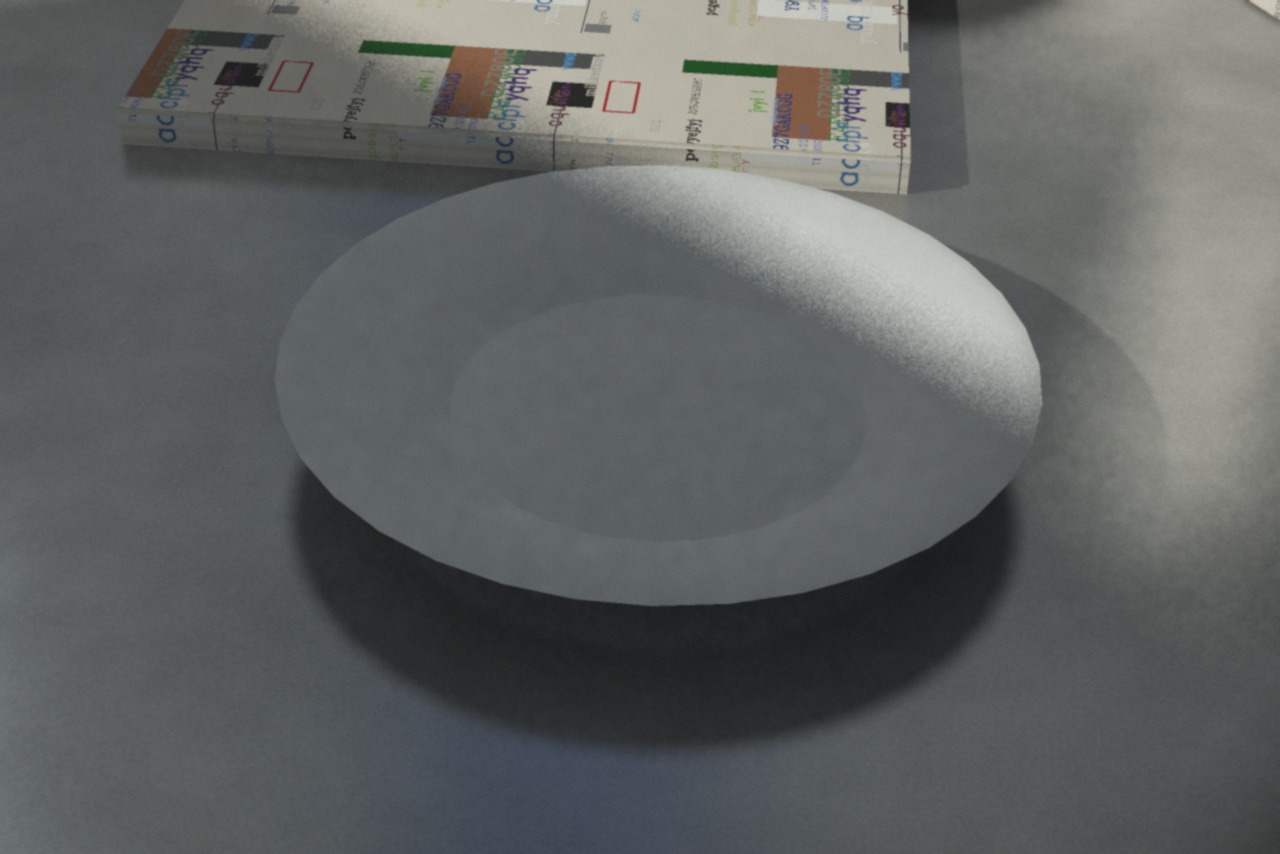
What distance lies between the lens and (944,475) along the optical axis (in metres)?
0.382

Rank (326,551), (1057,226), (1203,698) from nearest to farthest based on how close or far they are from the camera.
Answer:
(1203,698) < (326,551) < (1057,226)

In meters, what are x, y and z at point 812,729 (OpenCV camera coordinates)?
(0.029, 0.050, 0.348)

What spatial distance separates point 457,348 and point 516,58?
0.402ft

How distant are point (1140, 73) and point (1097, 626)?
220 millimetres

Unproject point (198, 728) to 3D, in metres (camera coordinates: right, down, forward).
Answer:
(-0.073, 0.050, 0.345)

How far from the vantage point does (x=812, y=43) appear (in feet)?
1.744

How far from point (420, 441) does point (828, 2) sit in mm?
213

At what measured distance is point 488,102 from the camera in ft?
1.649

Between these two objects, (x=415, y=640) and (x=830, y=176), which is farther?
(x=830, y=176)

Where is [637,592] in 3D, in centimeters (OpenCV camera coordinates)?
(0.0, 2.8, 34.9)

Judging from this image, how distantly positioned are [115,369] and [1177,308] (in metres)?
0.225

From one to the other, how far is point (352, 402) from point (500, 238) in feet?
0.215

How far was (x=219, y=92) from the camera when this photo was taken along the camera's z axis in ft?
1.653

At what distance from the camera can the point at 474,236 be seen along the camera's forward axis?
0.445 metres

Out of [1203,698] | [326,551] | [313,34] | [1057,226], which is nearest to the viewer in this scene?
[1203,698]

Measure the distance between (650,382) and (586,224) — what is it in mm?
50

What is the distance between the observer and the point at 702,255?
1.475ft

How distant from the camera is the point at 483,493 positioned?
0.387 metres

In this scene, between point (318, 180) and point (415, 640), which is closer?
point (415, 640)

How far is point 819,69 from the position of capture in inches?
20.47

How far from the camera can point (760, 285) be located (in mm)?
444

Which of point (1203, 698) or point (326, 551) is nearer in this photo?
point (1203, 698)
